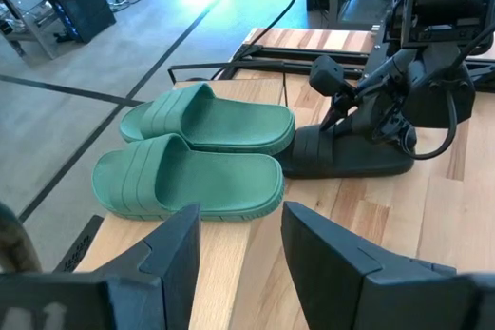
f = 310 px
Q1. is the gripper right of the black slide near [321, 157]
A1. No

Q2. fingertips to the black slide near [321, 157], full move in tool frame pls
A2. 16.9 centimeters to the right / 11.5 centimeters down / 39.5 centimeters forward

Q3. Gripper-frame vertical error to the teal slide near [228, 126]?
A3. 4.5 centimeters down

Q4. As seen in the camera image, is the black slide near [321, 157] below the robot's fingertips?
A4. No

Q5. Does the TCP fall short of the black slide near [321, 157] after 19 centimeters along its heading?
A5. Yes

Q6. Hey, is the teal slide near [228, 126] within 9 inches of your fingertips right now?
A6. No

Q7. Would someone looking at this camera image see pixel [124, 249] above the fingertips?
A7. No

